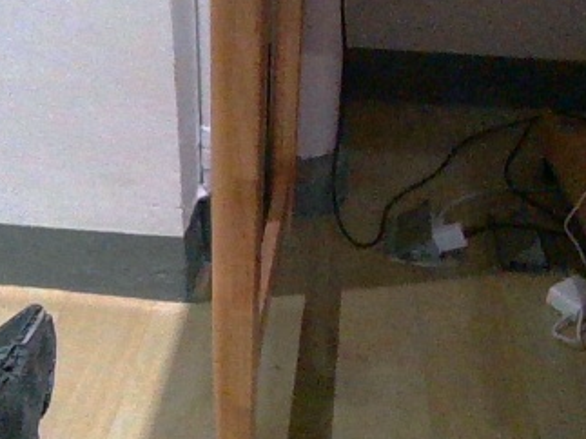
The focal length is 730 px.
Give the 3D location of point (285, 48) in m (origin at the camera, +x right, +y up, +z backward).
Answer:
(-0.010, 0.217, -0.907)

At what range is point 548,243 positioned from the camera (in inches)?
46.72

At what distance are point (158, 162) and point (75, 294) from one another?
10.09 inches

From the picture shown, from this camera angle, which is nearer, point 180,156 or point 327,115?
point 180,156

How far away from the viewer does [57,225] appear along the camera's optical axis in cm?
92.5

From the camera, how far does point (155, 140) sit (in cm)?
85.4

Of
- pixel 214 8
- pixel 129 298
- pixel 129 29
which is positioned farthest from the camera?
pixel 129 298

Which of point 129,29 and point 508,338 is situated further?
point 508,338

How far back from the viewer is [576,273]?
1.123m

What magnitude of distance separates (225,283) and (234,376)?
0.097 metres

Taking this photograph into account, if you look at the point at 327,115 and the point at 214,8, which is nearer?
the point at 214,8

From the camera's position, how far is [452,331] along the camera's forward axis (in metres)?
1.002

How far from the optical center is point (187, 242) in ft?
3.086

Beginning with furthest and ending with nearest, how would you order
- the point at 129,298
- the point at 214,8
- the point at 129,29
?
the point at 129,298 → the point at 129,29 → the point at 214,8

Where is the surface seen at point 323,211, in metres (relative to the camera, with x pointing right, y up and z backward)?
(0.049, 0.014, -1.166)

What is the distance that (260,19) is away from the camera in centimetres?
48.8

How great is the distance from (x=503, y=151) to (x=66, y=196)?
0.876 meters

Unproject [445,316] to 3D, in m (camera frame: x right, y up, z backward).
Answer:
(0.213, -0.135, -1.026)

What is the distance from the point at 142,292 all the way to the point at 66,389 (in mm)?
162

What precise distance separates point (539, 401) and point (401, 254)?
0.323 m

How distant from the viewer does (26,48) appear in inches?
31.43

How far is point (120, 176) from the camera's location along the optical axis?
2.889 ft

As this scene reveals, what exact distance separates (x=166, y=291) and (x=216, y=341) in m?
0.345
